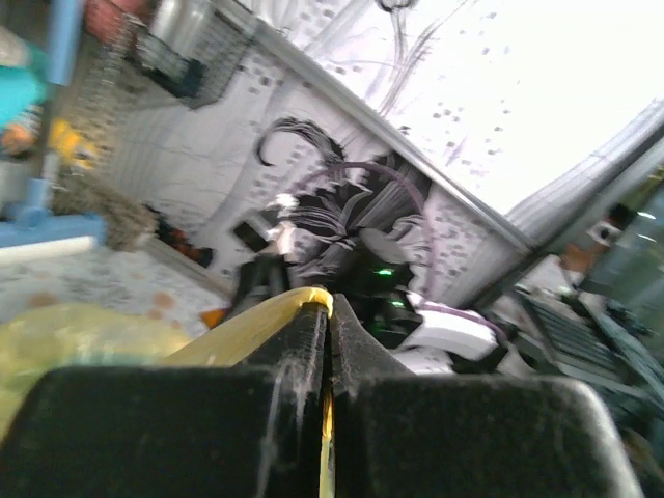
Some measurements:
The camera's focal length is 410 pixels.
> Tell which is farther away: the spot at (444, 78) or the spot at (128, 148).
the spot at (128, 148)
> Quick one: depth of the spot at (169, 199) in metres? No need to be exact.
0.87 meters
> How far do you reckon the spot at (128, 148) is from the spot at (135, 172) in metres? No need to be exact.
0.05 meters
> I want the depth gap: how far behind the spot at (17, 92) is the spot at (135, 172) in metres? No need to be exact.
0.40 meters
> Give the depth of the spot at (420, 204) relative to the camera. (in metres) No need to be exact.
0.81 meters
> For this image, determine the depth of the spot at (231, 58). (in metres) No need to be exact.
0.70 meters
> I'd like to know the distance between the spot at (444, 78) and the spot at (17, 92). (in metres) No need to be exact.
0.62 meters
